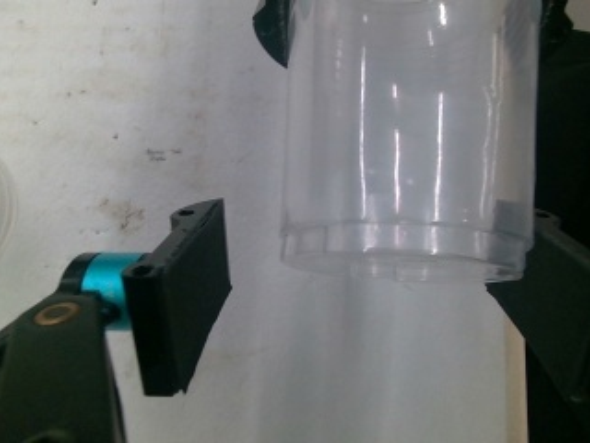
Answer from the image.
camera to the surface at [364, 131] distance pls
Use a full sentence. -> The distance between the lens and the surface at [364, 131] is 7.7 centimeters.
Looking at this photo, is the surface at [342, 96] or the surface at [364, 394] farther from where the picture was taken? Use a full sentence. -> Between the surface at [342, 96] and the surface at [364, 394], the object deeper in the scene is the surface at [364, 394].
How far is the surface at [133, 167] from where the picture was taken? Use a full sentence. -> The surface at [133, 167] has a depth from the camera of 19.0 centimeters.
